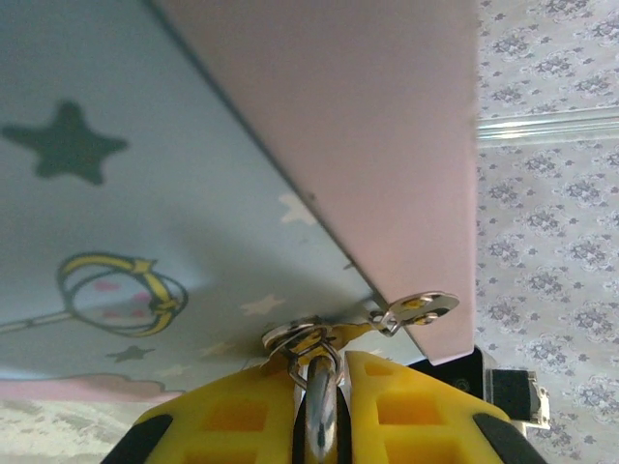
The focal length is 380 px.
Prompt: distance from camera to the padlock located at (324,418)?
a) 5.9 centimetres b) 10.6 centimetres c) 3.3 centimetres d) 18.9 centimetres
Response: a

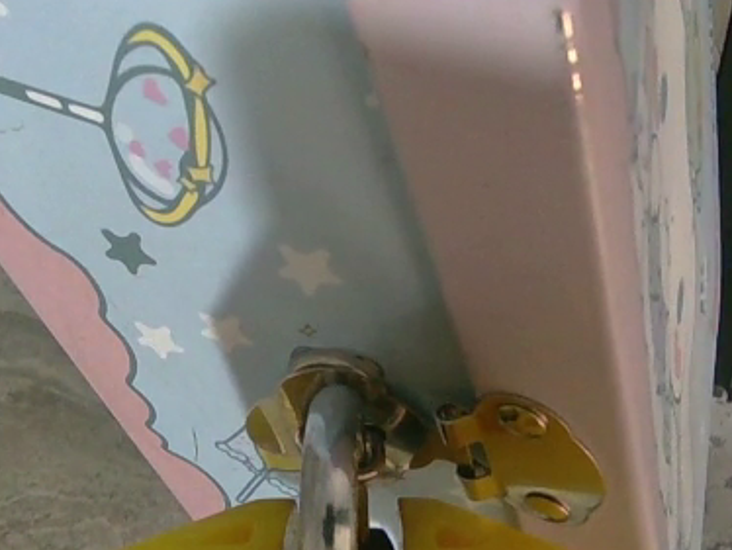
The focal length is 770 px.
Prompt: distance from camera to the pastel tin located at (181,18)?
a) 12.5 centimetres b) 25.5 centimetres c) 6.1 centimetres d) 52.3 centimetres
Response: c

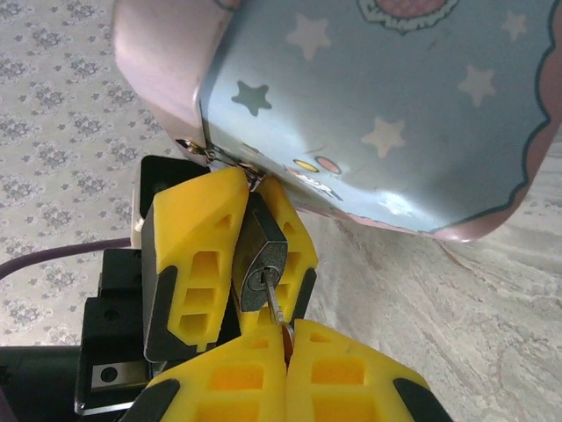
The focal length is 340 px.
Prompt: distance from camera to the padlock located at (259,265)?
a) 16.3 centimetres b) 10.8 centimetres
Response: b

